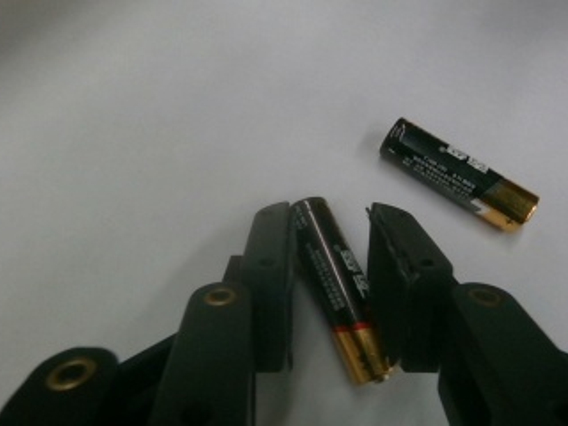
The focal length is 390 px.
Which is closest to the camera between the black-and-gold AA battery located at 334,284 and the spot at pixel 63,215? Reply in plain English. Looks like the black-and-gold AA battery located at 334,284.
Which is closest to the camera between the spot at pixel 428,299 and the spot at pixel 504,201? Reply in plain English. Looks like the spot at pixel 428,299.
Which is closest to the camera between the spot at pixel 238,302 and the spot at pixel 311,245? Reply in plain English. Looks like the spot at pixel 238,302.
